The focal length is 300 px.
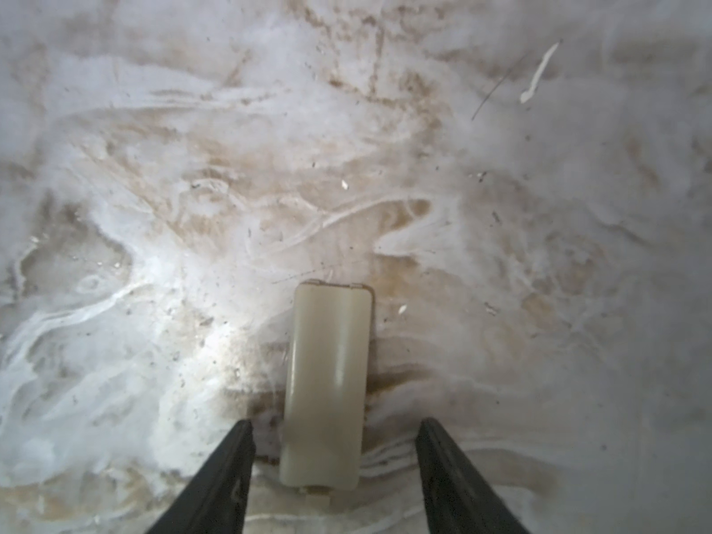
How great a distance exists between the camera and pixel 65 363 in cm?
9.1

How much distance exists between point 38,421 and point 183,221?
79mm

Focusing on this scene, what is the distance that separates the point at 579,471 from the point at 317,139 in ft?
0.426

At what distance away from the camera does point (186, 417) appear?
9.4 cm

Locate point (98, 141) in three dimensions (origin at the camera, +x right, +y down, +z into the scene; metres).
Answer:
(-0.079, -0.036, 0.086)

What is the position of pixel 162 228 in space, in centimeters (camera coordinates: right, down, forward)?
(-6.0, -1.1, 8.9)

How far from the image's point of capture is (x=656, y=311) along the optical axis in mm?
100

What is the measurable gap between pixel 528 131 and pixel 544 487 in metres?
0.106

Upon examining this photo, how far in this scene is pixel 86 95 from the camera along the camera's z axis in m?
0.085

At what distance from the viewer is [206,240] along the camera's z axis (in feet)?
0.296

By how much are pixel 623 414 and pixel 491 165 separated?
0.086m

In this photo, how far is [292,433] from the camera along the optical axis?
0.094 metres

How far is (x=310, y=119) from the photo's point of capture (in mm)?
89

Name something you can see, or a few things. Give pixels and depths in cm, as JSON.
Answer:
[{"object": "battery cover", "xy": [325, 370], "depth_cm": 9.3}]

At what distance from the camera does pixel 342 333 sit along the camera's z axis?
0.303ft
